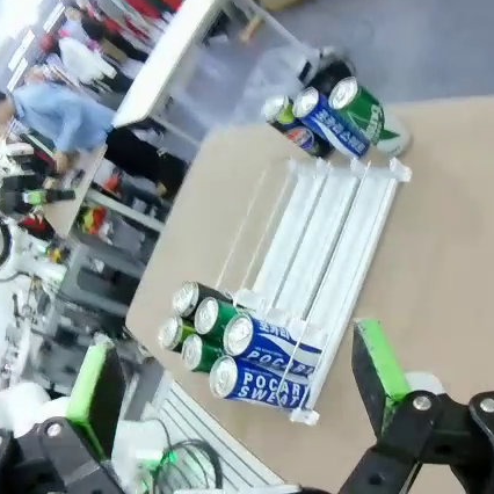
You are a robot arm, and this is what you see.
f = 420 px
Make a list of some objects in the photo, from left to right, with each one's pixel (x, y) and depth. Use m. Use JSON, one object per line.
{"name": "green can", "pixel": [172, 335], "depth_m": 0.594}
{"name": "green can", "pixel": [198, 355], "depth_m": 0.535}
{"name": "green can", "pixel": [211, 317], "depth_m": 0.550}
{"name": "blue Pocari Sweat can", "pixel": [232, 378], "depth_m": 0.474}
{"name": "blue Pocari Sweat can", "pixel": [249, 339], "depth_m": 0.478}
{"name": "black can", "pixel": [298, 132], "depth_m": 0.683}
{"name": "white plastic rack", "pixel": [307, 269], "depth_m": 0.648}
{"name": "blue Pocari Sweat can", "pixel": [313, 109], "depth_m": 0.598}
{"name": "green can", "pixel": [351, 100], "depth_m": 0.539}

